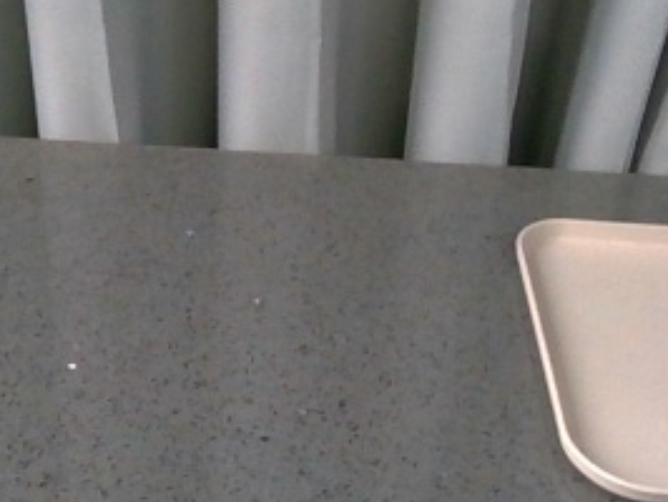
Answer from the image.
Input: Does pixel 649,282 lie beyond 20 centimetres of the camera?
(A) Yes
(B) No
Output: A
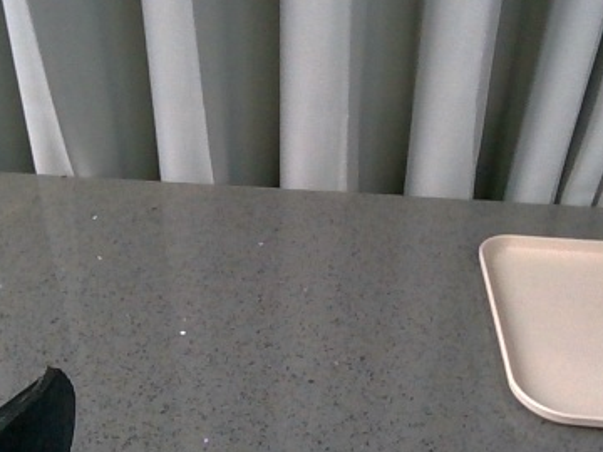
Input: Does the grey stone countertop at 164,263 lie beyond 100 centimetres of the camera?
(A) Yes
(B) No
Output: B
